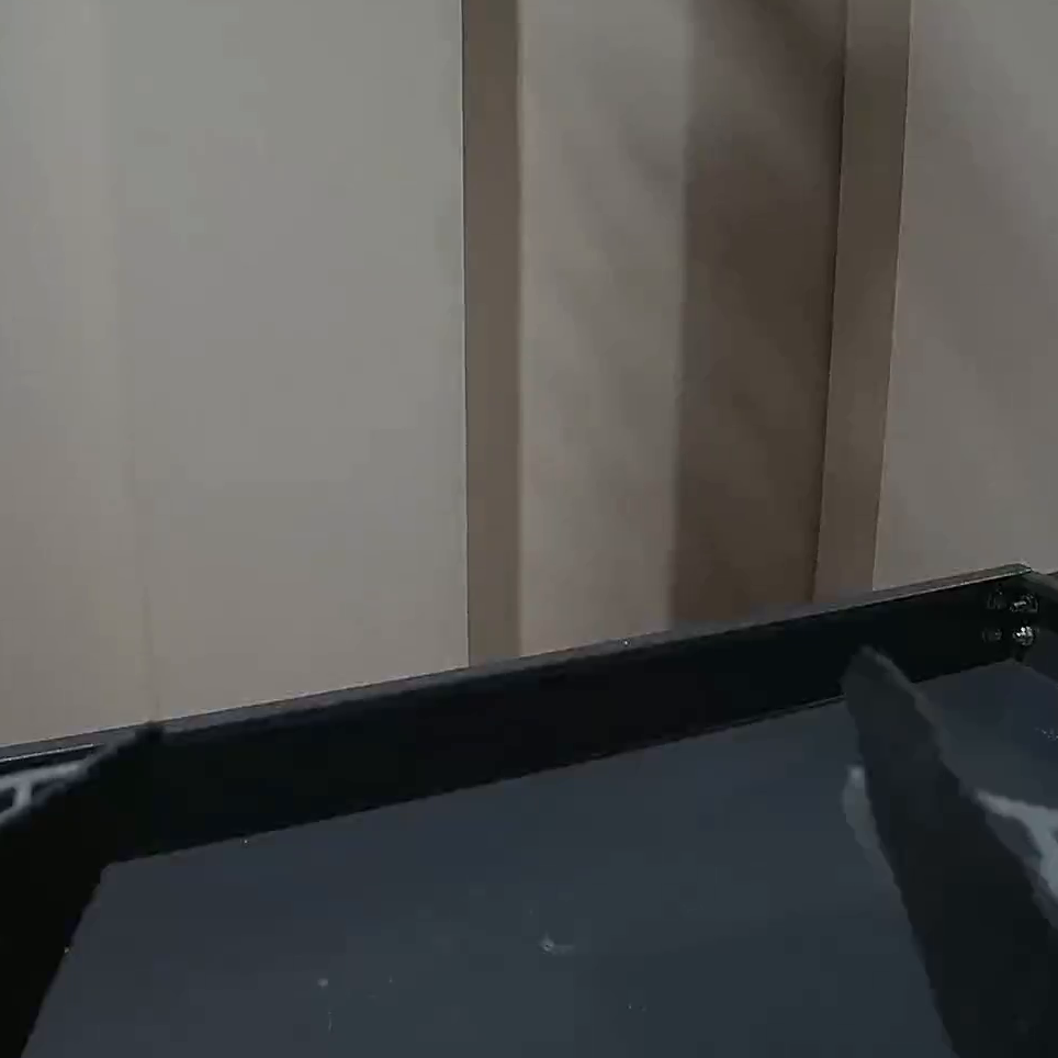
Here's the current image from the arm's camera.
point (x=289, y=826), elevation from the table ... 0.000 metres
